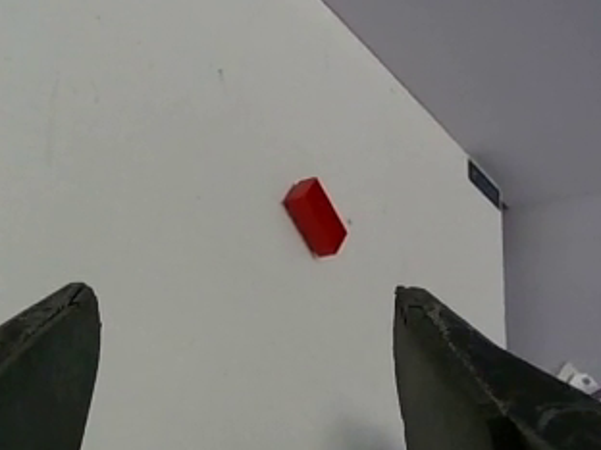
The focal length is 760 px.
[request] Camera distance of pixel (235, 112) (metres)?
[reply] Approximately 0.622 metres.
[request] Camera distance of pixel (503, 22) (metres)?
[reply] Approximately 0.783 metres.
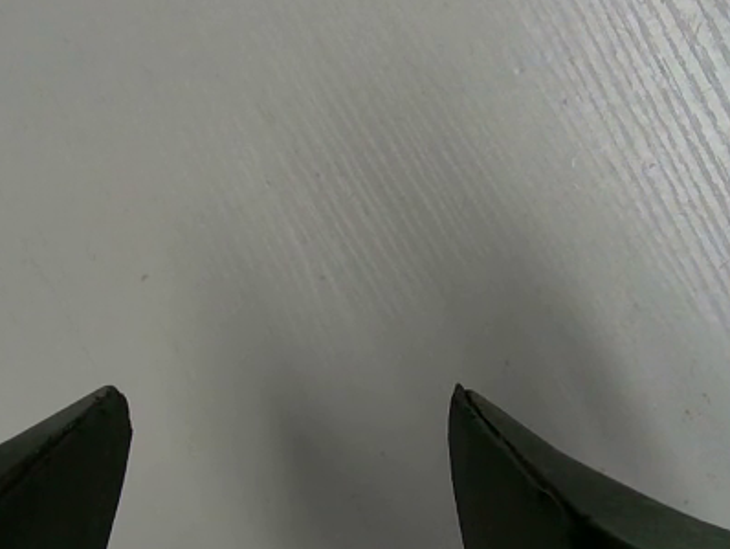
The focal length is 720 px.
[request] Camera distance of pixel (718, 542) (metres)?
[reply] Approximately 0.075 metres.
[request] Camera distance of pixel (620, 474) (metres)?
[reply] Approximately 0.227 metres.
